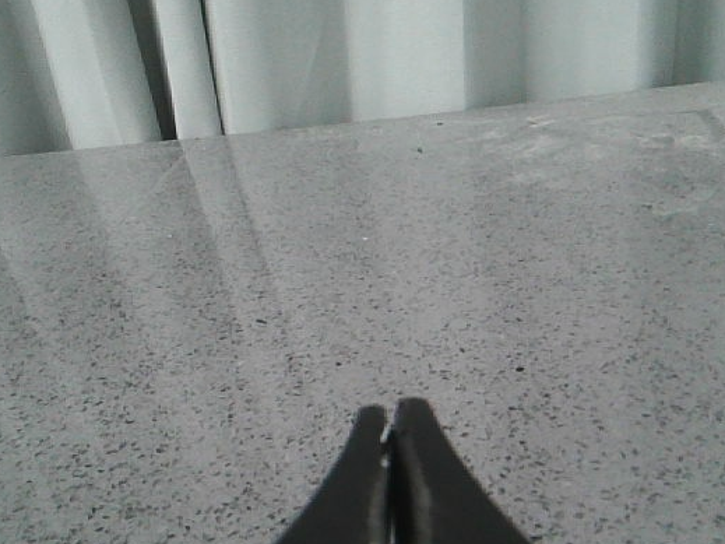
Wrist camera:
Compare the depth of the point at (574, 79) and the point at (155, 389); which is closer to the camera?
the point at (155, 389)
i need the depth for the point at (85, 148)
A rough figure will do. Spell it out.
sixty-six centimetres
Need to know the nearer one: the point at (422, 123) or the point at (140, 430).
the point at (140, 430)
closer to camera: the point at (411, 431) or the point at (236, 396)?
the point at (411, 431)
